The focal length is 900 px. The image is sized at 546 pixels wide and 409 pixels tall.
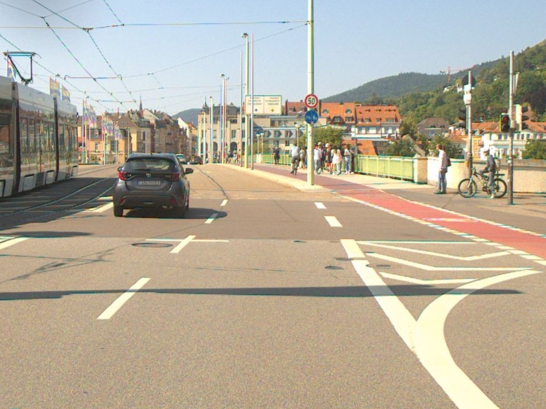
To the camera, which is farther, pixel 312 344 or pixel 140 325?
pixel 140 325

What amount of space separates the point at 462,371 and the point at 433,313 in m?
2.56

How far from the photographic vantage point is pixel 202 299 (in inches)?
374

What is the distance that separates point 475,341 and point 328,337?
1235mm

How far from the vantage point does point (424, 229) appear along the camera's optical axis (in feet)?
63.6

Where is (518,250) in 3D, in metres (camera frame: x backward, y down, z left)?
(-15.60, 0.72, -4.10)

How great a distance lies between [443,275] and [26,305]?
5.66 metres

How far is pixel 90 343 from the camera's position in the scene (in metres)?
7.20

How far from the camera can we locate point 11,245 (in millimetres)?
14595

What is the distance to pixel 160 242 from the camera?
15.4 meters

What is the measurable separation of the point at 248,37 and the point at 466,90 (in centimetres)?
4354

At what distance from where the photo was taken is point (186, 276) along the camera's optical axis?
11312mm

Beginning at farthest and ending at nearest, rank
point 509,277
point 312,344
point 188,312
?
point 509,277 → point 188,312 → point 312,344

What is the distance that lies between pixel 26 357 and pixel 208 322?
81.5 inches

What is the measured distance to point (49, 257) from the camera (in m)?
13.0

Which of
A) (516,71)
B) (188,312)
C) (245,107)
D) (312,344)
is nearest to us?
(312,344)

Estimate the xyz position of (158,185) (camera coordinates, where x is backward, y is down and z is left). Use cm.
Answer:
(-2070, -41, 263)

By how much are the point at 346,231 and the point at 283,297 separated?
28.9 feet

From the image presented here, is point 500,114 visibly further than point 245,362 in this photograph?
Yes

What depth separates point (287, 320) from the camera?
27.7ft

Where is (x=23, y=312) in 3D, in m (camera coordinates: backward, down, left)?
(-8.59, 0.99, 2.39)

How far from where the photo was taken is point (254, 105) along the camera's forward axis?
74618 mm

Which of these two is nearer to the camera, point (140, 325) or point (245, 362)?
point (245, 362)
